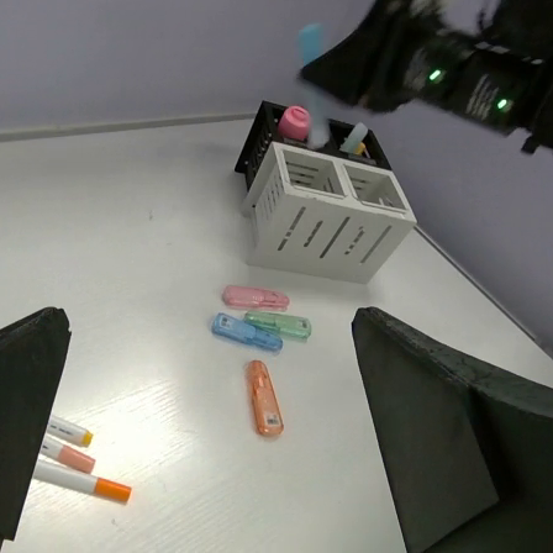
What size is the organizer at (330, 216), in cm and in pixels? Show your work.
Actual span ≈ 22.3 cm
Opposite edges: (246, 198), (403, 235)
Apparent span = sqrt((403 - 246)^2 + (235 - 198)^2) = 161 px
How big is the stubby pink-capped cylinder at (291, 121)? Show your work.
Actual span ≈ 4.0 cm
Opposite edges: (281, 118), (309, 127)
Apparent span = sqrt((309 - 281)^2 + (127 - 118)^2) = 29 px
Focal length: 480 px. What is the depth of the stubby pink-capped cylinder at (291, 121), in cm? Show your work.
Depth = focal length * actual span / apparent span = 480 * 4.0 / 29 = 66.2 cm
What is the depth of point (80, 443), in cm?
42.2
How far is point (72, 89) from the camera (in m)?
0.724
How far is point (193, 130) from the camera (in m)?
0.838
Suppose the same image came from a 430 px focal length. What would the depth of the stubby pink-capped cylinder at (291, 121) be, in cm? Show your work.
Depth = focal length * actual span / apparent span = 430 * 4.0 / 29 = 59.3 cm
